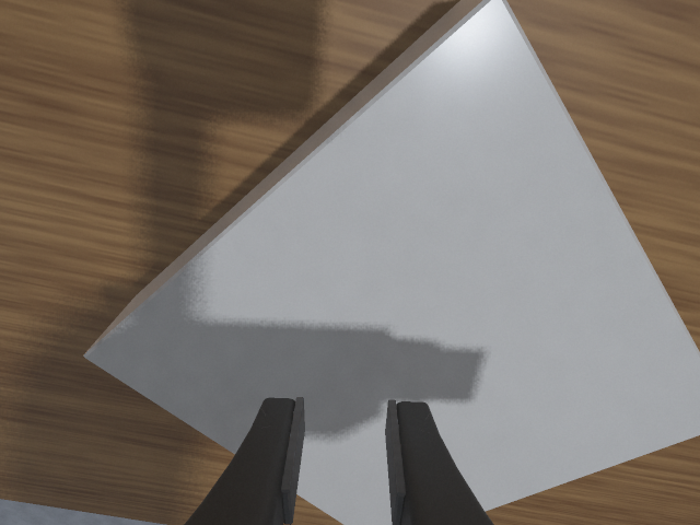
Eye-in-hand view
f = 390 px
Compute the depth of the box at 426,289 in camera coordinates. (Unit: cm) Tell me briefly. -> Looks like 9.4 cm.
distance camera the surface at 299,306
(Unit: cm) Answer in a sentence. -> The surface at 299,306 sits about 9.9 cm away.
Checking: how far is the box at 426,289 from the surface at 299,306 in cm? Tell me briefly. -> Looks like 3.2 cm.
